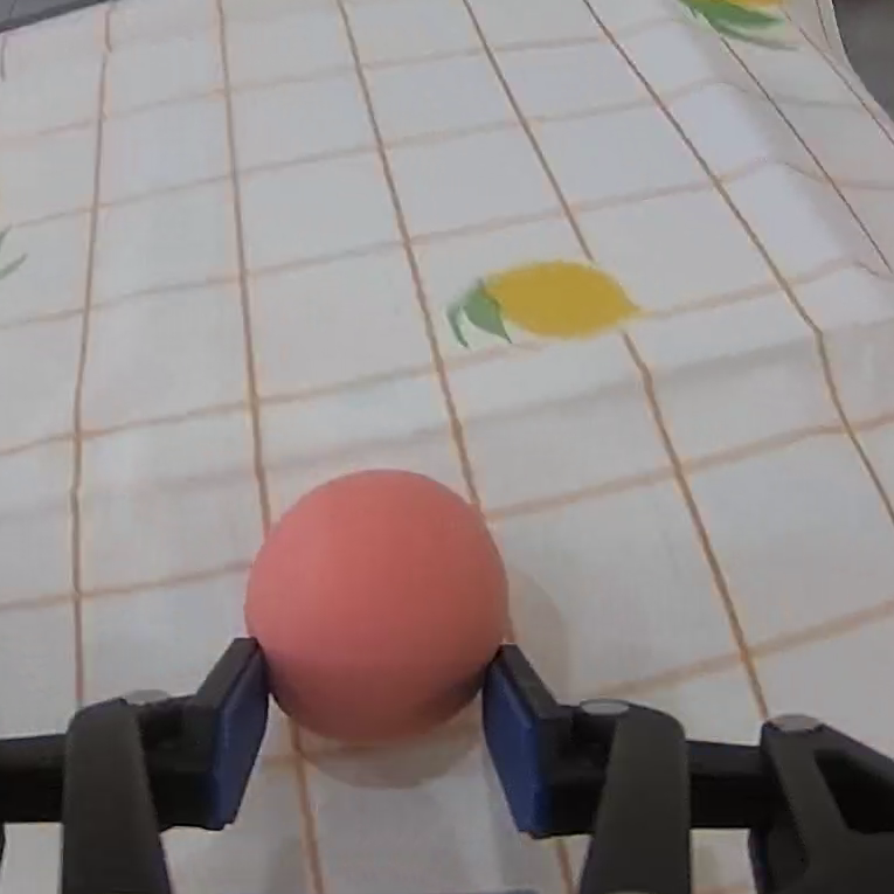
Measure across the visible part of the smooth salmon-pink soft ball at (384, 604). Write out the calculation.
True size: about 3.7 cm
Edge pixels: (264, 657), (500, 554)
Size in the image = sqrt((500 - 264)^2 + (657 - 554)^2) = 257 px
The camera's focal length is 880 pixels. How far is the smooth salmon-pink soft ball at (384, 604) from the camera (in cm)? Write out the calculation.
Depth = focal length * true size / size in the image = 880 * 3.7 / 257 = 12.7 cm
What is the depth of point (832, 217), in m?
0.227
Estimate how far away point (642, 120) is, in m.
0.261
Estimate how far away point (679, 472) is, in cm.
19.3
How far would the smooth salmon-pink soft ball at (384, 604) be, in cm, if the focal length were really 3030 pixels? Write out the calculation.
Depth = focal length * true size / size in the image = 3030 * 3.7 / 257 = 43.6 cm
